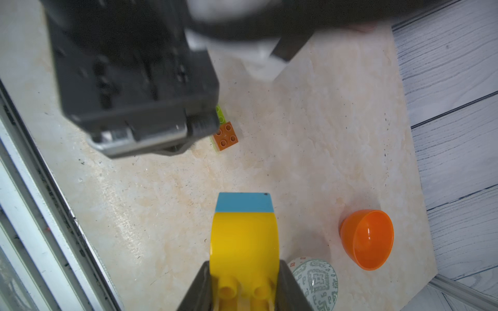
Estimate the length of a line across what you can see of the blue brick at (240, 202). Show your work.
True span ≈ 3.0 cm
Endpoints: (217, 202), (272, 202)
Span in the image = 272 − 217 = 55 px
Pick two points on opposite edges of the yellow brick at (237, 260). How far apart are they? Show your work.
True span ≈ 3.1 cm
Endpoints: (209, 260), (279, 261)
Span in the image = √((279 − 209)² + (261 − 260)²) = 70 px
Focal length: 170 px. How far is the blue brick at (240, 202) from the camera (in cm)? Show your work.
Distance = focal length × true span / span in the image = 170 × 3.0 / 55 = 9.3 cm
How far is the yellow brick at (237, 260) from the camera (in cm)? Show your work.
Distance = focal length × true span / span in the image = 170 × 3.1 / 70 = 7.5 cm
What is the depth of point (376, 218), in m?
0.35
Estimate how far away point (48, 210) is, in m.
0.22
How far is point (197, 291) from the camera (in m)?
0.07
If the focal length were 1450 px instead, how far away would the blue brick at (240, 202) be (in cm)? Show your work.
Distance = focal length × true span / span in the image = 1450 × 3.0 / 55 = 79.1 cm
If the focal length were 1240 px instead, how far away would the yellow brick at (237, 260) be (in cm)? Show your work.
Distance = focal length × true span / span in the image = 1240 × 3.1 / 70 = 54.9 cm
